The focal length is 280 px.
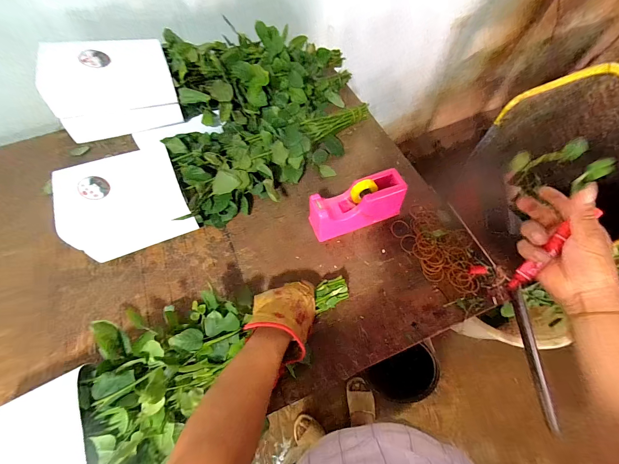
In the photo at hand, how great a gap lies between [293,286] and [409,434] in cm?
26.0

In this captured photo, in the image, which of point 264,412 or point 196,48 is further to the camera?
point 196,48

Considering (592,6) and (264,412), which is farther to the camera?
(592,6)

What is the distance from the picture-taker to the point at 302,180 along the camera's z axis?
68.4cm

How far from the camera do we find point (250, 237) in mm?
622

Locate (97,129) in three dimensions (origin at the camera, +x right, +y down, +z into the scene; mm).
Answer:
(-424, -205, 551)

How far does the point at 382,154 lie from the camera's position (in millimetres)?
723

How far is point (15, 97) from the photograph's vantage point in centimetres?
88.7

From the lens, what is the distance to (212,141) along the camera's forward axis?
62.7 centimetres

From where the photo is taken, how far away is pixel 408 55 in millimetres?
1273

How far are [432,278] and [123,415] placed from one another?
55.8 cm

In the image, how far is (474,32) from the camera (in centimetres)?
126.6

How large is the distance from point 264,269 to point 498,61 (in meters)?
1.73

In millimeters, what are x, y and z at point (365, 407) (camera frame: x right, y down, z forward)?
(221, 690, 1088)

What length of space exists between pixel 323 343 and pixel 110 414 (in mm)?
329

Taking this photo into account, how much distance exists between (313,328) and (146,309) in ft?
1.11

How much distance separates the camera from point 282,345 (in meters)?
0.38

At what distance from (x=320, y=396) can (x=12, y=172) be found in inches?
48.37

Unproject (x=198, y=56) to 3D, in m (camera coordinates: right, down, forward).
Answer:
(-0.240, -0.379, 0.596)

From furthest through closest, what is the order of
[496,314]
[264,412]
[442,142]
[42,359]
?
[442,142] > [496,314] > [42,359] > [264,412]

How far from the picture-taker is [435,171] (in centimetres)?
178.7

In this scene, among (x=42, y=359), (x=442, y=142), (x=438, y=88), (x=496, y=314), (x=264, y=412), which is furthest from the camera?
(x=442, y=142)

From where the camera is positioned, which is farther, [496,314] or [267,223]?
[496,314]
